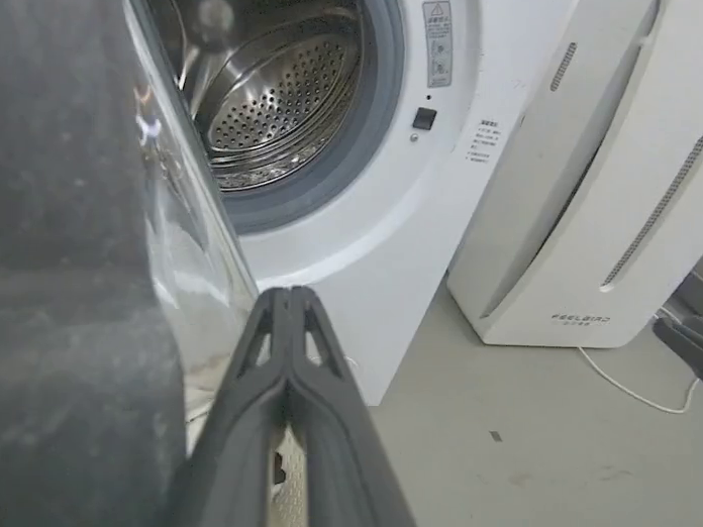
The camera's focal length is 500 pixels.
Input: Which has the larger distance to the camera, the point at x=545, y=364 or the point at x=530, y=509? Reply in plain English.
Output: As for the point at x=545, y=364 and the point at x=530, y=509, the farther away is the point at x=545, y=364.
Input: the depth at the point at x=514, y=272? Reply in plain English.
Output: Measured from the camera, the point at x=514, y=272 is 39.1 inches away.
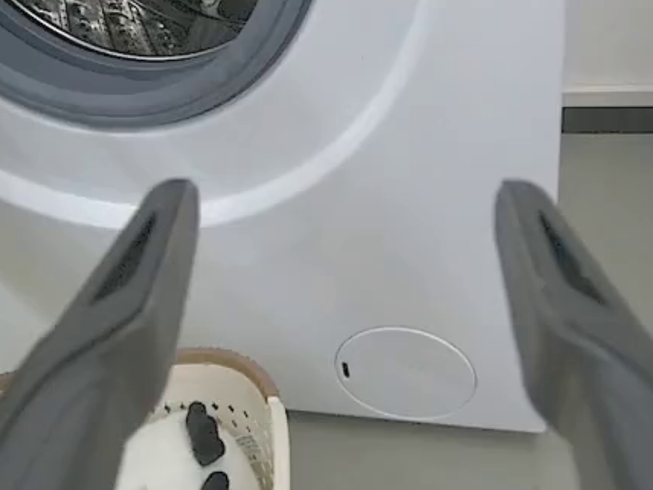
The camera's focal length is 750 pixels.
Input: Which has the larger distance to the camera, the point at x=121, y=400 or the point at x=331, y=397? Reply in plain English.
Output: As for the point at x=121, y=400 and the point at x=331, y=397, the farther away is the point at x=331, y=397.
Input: the depth at the point at x=369, y=313? Reply in plain English.
Output: Measured from the camera, the point at x=369, y=313 is 23.1 inches away.
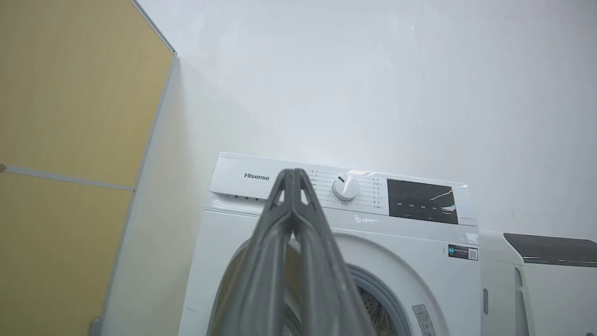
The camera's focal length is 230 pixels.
Input: the depth at the point at x=385, y=161? Reply in plain English.
Output: Measured from the camera, the point at x=385, y=161 is 30.4 inches away.
